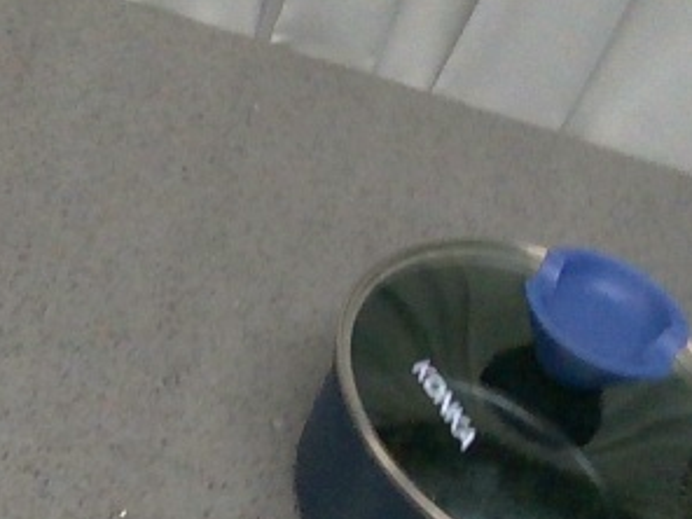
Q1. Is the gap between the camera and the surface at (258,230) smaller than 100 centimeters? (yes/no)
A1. yes

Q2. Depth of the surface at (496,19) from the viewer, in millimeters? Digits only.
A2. 655

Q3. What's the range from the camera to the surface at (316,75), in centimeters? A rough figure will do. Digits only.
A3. 68

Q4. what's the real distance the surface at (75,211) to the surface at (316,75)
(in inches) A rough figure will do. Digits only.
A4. 10

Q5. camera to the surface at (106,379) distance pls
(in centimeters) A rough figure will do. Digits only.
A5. 41

